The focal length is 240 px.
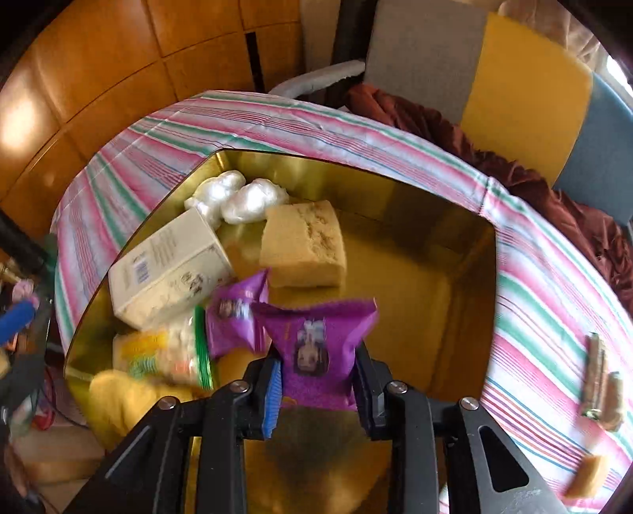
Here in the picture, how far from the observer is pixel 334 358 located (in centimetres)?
9.1

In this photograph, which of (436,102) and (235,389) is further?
(436,102)

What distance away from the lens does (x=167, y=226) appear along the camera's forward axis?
0.535 feet

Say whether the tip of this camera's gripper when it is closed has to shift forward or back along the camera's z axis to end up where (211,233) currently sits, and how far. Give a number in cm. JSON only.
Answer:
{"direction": "forward", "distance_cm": 2.6}

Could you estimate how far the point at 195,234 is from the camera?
15.6cm

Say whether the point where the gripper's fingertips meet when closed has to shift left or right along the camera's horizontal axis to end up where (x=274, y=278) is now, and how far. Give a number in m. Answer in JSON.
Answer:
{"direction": "left", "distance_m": 0.030}

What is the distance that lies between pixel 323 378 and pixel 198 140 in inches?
16.39

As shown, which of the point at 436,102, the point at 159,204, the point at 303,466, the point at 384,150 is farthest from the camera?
the point at 436,102

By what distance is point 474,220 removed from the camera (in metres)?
0.158

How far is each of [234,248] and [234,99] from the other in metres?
0.439

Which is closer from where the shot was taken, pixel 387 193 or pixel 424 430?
pixel 424 430

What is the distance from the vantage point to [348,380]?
0.093 m

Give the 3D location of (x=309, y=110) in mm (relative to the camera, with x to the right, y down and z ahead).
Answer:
(-10, -283, 344)

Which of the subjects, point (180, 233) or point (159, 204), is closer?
point (180, 233)

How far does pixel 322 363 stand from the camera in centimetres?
9.2

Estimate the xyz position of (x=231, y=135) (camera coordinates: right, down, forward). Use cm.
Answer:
(-13.2, -22.3, 32.2)

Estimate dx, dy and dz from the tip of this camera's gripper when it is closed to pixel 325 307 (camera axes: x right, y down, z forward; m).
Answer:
(0.003, -0.023, -0.027)

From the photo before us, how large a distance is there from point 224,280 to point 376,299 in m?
0.118

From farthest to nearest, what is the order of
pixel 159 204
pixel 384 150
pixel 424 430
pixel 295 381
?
1. pixel 384 150
2. pixel 159 204
3. pixel 295 381
4. pixel 424 430

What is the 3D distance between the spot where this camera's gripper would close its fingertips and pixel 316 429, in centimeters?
6.9

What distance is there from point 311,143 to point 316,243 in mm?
193

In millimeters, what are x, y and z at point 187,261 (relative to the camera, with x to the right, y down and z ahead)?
(-87, -10, 149)

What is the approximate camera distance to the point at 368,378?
81 millimetres

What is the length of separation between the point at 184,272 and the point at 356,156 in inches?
9.19

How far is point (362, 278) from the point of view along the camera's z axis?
19.2 cm

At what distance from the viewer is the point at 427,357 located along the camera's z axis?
0.521 feet

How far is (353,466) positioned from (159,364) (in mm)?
150
